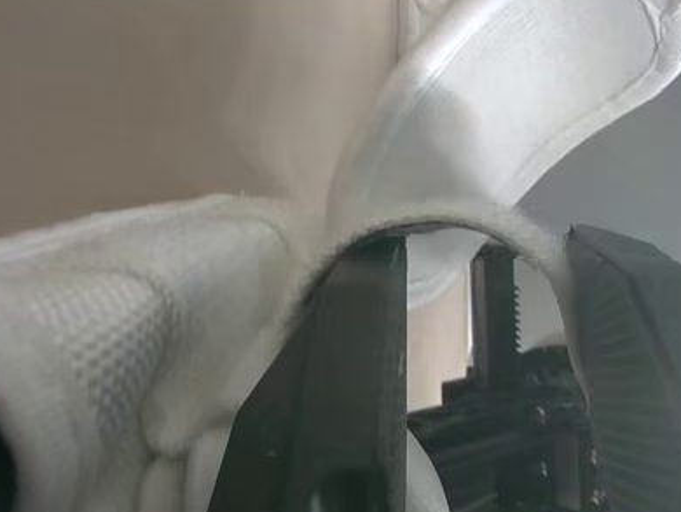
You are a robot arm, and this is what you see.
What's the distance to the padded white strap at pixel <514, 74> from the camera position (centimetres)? 10.4 centimetres
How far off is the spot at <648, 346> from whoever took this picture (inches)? 2.5 inches
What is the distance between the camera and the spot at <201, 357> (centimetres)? 8.3 centimetres
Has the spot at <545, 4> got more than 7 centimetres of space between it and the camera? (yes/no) yes
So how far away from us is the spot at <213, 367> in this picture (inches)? 3.4 inches
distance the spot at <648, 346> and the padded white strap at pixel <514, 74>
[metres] 0.055 metres
